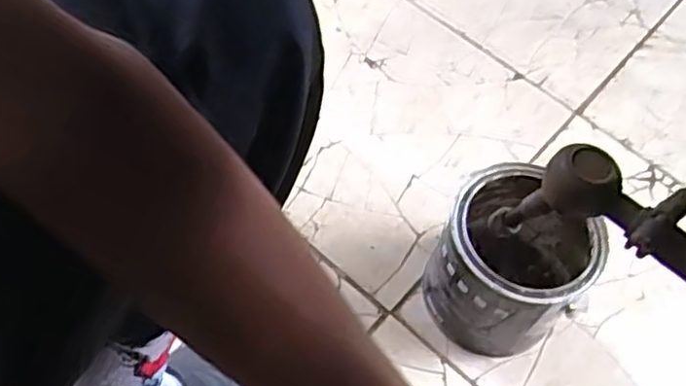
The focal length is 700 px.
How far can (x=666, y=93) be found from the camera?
3.176 feet

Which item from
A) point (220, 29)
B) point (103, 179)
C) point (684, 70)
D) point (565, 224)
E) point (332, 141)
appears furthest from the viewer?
point (684, 70)

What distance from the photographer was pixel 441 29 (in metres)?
1.019

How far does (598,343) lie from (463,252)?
0.224 metres

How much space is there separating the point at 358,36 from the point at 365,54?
0.041 m

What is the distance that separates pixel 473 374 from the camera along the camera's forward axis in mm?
756

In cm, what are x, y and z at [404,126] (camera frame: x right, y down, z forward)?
(7.9, -8.5, 90.4)

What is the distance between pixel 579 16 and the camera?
1.042 m

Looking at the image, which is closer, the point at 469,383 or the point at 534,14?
the point at 469,383

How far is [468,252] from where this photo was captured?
0.661 metres

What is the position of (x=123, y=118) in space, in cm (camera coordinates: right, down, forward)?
(-8.5, -2.9, 26.9)

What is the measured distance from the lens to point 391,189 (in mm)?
873

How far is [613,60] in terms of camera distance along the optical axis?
0.986 m

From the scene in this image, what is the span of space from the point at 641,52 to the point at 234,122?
84.4cm

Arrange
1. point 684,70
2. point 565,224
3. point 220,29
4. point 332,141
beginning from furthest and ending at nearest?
point 684,70 → point 332,141 → point 565,224 → point 220,29

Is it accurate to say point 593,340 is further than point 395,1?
No

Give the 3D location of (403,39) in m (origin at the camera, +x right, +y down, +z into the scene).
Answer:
(0.085, -0.218, 0.990)

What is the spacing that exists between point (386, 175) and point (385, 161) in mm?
19

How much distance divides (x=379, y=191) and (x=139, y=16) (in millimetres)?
581

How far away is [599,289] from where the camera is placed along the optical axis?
2.591 feet

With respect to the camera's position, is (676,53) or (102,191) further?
(676,53)

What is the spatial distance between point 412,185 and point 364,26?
272 millimetres

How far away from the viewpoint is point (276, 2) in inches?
13.23
